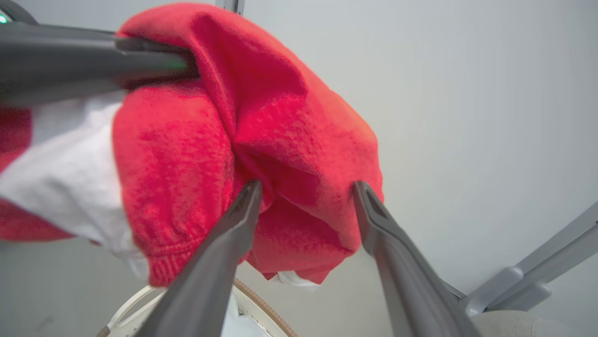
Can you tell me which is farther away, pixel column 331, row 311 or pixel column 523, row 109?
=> Pixel column 331, row 311 is further.
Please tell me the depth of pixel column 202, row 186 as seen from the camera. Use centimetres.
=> Pixel column 202, row 186 sits about 8.9 cm away.
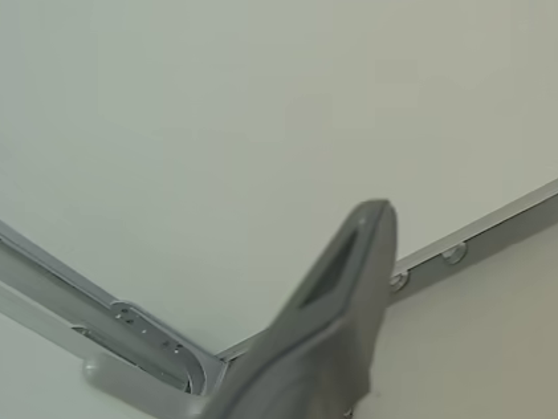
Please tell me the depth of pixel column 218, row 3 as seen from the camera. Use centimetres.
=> Pixel column 218, row 3 sits about 72.2 cm away.
